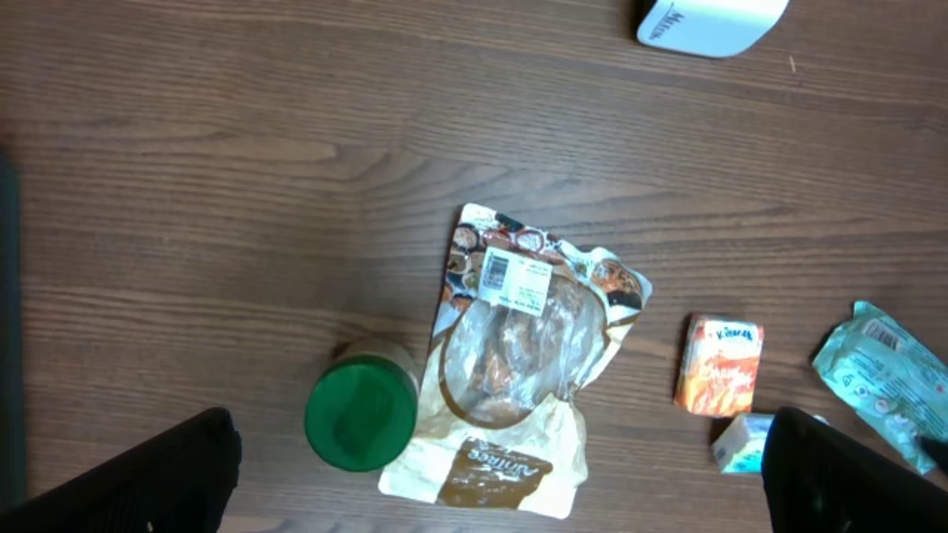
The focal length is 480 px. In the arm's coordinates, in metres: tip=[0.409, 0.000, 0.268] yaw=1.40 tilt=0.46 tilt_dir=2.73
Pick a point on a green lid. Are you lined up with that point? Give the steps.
Green lid: pixel (363, 399)
Going straight down, the gripper lands at: (431, 307)
Gap right in the image ≈ -0.042 m
Gap up in the image ≈ -0.047 m
Image right, in the arm's axes = (cos(yaw), sin(yaw)) = (cos(1.40), sin(1.40)) = (0.170, 0.985)
Image up, in the arm's axes = (-sin(yaw), cos(yaw)) = (-0.985, 0.170)
Move = gap right × image right + gap up × image up = -0.042 × (0.170, 0.985) + (-0.047) × (-0.985, 0.170) = (0.039, -0.049) m
New position = tip + move = (0.409, 0.000) + (0.039, -0.049) = (0.448, -0.049) m
Distance to move = √(0.039² + (-0.049)²) = 0.063 m
Lined up (within 0.02 m)? 0.063 ≥ 0.02, so no
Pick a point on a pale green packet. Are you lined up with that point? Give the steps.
Pale green packet: pixel (877, 367)
Going straight down, the gripper lands at: (431, 307)
Gap right in the image ≈ 0.353 m
Gap up in the image ≈ -0.046 m
Image right, in the arm's axes = (cos(yaw), sin(yaw)) = (cos(1.40), sin(1.40)) = (0.170, 0.985)
Image up, in the arm's axes = (-sin(yaw), cos(yaw)) = (-0.985, 0.170)
Move = gap right × image right + gap up × image up = 0.353 × (0.170, 0.985) + (-0.046) × (-0.985, 0.170) = (0.105, 0.340) m
New position = tip + move = (0.409, 0.000) + (0.105, 0.340) = (0.514, 0.340) m
Distance to move = √(0.105² + 0.340²) = 0.356 m
Lined up (within 0.02 m)? 0.356 ≥ 0.02, so no
